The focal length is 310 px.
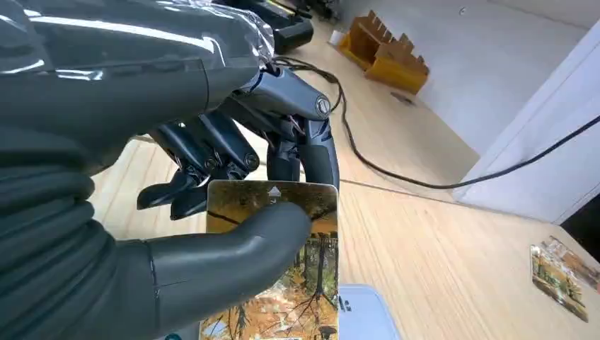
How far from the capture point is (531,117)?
0.310 meters

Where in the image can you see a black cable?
(397,177)

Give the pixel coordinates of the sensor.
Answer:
[361, 315]

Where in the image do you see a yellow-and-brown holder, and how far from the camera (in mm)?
(385, 53), 654 mm

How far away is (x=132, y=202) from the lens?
0.200 meters

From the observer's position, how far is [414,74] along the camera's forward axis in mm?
688

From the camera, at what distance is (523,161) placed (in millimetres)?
342

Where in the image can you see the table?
(424,247)

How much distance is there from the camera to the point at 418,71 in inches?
27.06

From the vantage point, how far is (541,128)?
0.319m

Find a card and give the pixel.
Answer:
[283,283]

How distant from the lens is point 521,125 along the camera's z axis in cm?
31.8

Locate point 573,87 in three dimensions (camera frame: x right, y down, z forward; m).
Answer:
(0.265, -0.082, 0.294)

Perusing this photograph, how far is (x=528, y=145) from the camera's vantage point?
33.0 centimetres

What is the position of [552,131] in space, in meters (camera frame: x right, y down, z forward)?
(0.269, -0.043, 0.323)
